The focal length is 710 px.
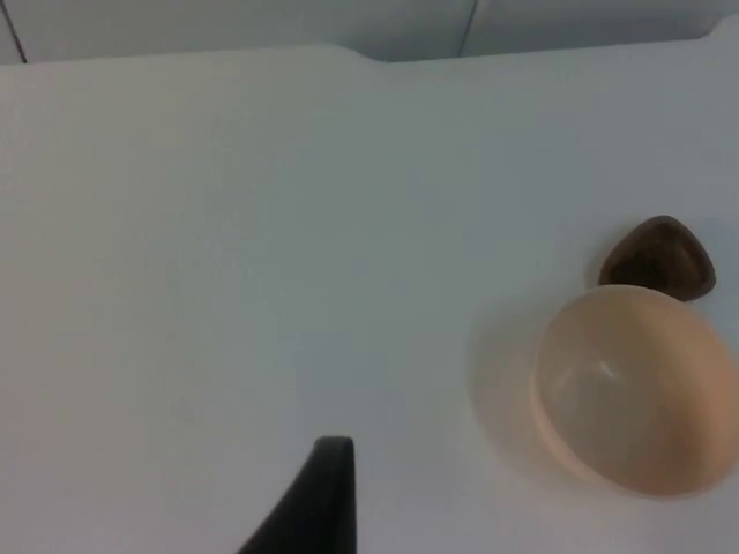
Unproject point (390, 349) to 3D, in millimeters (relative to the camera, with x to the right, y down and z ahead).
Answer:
(12, 44, 526)

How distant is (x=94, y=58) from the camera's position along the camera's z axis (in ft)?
2.02

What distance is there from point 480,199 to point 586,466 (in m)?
0.24

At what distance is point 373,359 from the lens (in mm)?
521

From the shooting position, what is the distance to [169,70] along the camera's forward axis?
0.62m

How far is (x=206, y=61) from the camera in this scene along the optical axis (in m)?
0.63

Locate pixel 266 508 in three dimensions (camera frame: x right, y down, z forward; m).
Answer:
(-0.014, 0.028, 0.093)

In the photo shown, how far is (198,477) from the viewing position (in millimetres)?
465

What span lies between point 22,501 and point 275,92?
1.248 feet

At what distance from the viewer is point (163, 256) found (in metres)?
0.54

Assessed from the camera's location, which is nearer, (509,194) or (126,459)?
(126,459)

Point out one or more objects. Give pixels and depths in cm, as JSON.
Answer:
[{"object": "bowl", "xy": [634, 387], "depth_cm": 53.4}]

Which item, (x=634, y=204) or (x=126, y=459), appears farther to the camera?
(x=634, y=204)

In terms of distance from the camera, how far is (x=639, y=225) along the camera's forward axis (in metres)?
0.58

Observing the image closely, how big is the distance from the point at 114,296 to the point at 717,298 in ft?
1.56

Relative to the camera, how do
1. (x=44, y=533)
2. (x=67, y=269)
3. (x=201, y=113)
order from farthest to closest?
1. (x=201, y=113)
2. (x=67, y=269)
3. (x=44, y=533)

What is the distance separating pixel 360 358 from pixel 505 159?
0.765 ft

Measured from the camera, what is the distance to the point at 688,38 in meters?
0.77
